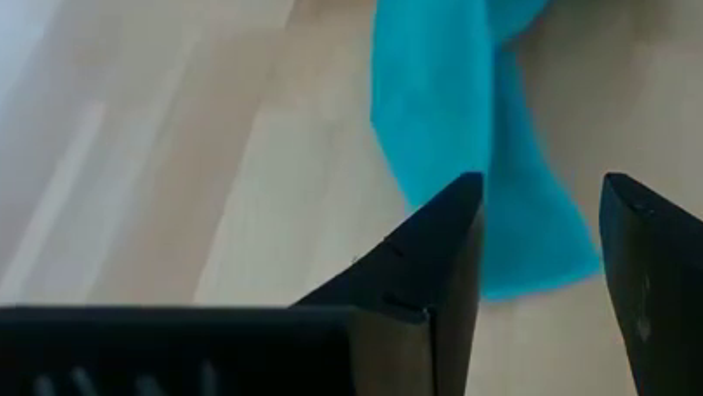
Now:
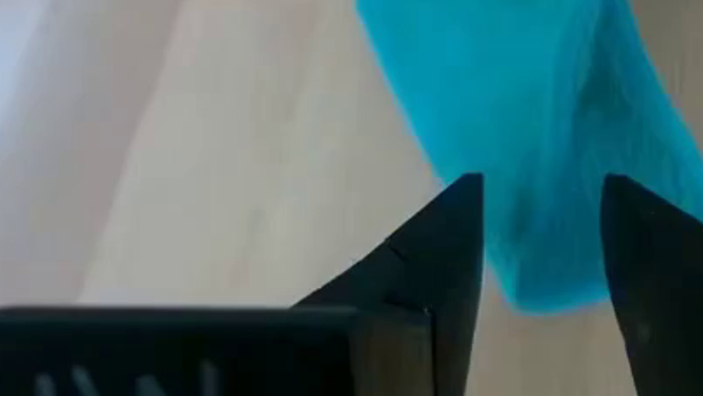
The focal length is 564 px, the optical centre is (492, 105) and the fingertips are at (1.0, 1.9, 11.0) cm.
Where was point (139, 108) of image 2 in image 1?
[227, 185]
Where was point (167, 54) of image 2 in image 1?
[245, 150]
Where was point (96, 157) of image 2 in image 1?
[198, 218]
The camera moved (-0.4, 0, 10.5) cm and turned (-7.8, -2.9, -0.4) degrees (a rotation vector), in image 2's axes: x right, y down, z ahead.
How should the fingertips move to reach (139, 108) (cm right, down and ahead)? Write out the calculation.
Match in image 1: (227, 185)
Lens distortion: small
With the camera's turn undone = (227, 185) rotated by (7.8, 2.9, 0.4) degrees = (263, 105)
Parallax in x = 263 − 139 = 124 px
Pixels from centre = 263 − 492 = -229 px
Depth = (focal length × move right − pixels from centre × move ahead) ÷ parallax = (564 × (-0.4) − (-229) × 10.5) ÷ 124 = (-225.6 − (-2404.5)) ÷ 124 = 2178.9 ÷ 124 = 17.6 cm
Right of the camera = (x − centre x) × depth ÷ focal length = (139 − 492) × 17.6 ÷ 564 = -11.0 cm
Down from the camera = (y − centre y) × depth ÷ focal length = (108 − 105) × 17.6 ÷ 564 = 0.1 cm
Offset = (right, down, depth) − fingertips = (-11.0, 0.1, 17.6) − (1.0, 1.9, 11.0) = (-12.0, -1.8, 6.6) cm
Between the fingers? no
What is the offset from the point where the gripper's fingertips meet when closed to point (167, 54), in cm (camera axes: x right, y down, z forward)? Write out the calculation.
Match in image 1: (245, 150)
Lens distortion: small
With the camera's turn undone = (245, 150) rotated by (7.8, 2.9, 0.4) degrees = (279, 71)
Parallax in x = 279 − 167 = 112 px
Pixels from centre = 279 − 492 = -213 px
Depth = (focal length × move right − pixels from centre × move ahead) ÷ parallax = (564 × (-0.4) − (-213) × 10.5) ÷ 112 = (-225.6 − (-2236.5)) ÷ 112 = 2010.9 ÷ 112 = 18.0 cm
Right of the camera = (x − centre x) × depth ÷ focal length = (167 − 492) × 18.0 ÷ 564 = -10.4 cm
Down from the camera = (y − centre y) × depth ÷ focal length = (54 − 105) × 18.0 ÷ 564 = -1.6 cm
Offset = (right, down, depth) − fingertips = (-10.4, -1.6, 18.0) − (1.0, 1.9, 11.0) = (-11.4, -3.5, 7.0) cm
Between the fingers? no
